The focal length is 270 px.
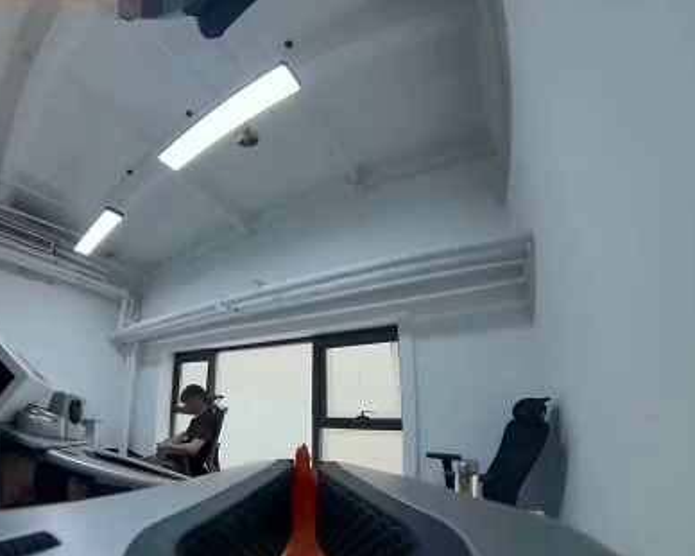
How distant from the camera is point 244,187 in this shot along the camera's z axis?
111.77 inches

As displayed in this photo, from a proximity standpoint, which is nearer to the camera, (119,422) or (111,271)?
(119,422)

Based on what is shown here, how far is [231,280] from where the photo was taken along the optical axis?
3.05 metres

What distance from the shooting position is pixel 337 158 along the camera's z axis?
2671 millimetres

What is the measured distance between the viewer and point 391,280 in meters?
2.13

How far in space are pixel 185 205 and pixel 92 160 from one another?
3.871 ft

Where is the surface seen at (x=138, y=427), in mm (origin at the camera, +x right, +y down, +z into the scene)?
(-3233, 2219, 3017)

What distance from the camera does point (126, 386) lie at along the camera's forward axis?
128.06 inches

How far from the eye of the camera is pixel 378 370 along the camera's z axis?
2.45m

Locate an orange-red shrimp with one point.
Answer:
[296,544]

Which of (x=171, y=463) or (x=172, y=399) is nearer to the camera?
(x=171, y=463)

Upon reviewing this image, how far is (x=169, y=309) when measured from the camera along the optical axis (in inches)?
135.22

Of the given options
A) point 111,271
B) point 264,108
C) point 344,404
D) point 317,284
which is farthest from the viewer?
point 111,271

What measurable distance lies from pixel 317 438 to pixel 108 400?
3511mm

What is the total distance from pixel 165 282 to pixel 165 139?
237.7 cm

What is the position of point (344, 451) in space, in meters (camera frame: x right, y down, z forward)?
(0.010, 1.648, 2.262)

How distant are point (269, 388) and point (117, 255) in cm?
325.1

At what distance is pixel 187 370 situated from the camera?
346.8 centimetres
